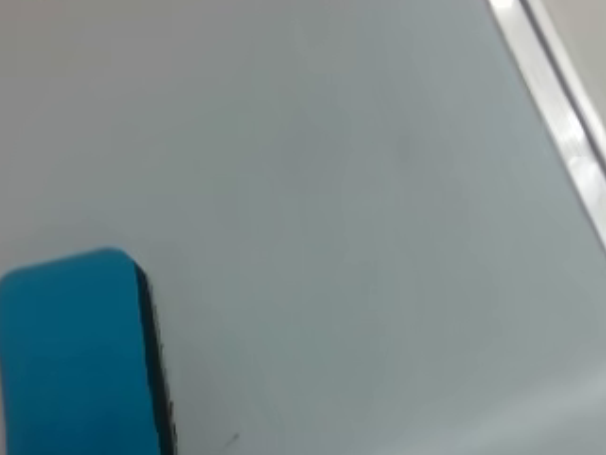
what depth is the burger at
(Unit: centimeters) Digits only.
No burger in this image.

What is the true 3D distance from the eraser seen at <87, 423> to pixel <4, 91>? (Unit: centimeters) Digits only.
16.4

